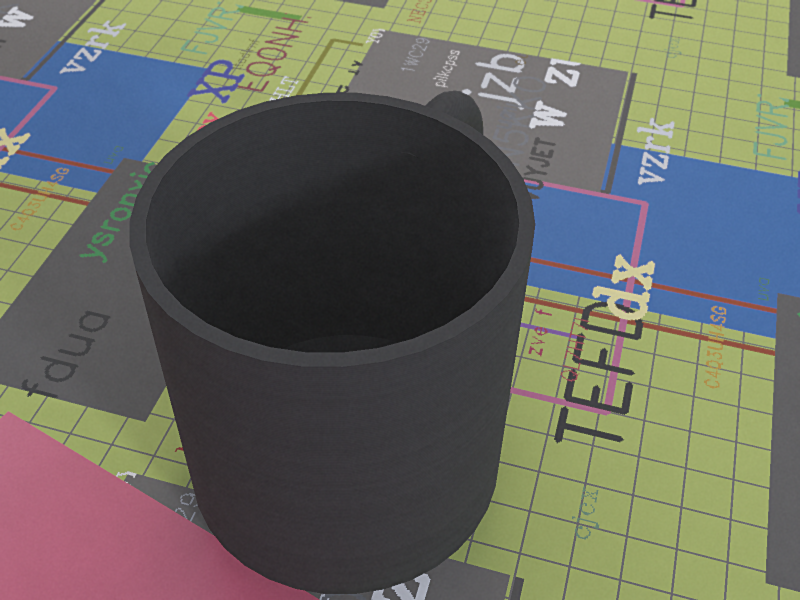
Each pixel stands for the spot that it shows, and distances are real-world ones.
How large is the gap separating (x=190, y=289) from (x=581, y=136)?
167 mm

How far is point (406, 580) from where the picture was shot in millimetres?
220

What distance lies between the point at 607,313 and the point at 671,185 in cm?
6.3

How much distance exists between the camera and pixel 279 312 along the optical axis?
0.823 feet

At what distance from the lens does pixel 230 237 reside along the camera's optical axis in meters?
0.22

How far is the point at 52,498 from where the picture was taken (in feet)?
0.77

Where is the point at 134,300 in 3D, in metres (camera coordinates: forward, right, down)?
(0.278, -0.075, 0.000)

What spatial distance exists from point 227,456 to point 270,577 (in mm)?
44

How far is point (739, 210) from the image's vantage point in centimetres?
30.7

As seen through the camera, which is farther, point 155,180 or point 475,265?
point 475,265

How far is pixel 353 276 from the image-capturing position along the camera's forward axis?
9.76 inches

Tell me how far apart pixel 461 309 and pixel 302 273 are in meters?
0.04

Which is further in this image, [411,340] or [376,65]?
[376,65]

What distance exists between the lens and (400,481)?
0.19 meters

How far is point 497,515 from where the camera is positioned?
232 millimetres

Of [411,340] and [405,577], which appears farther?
[405,577]

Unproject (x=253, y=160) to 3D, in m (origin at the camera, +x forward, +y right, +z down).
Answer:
(0.213, -0.032, -0.030)

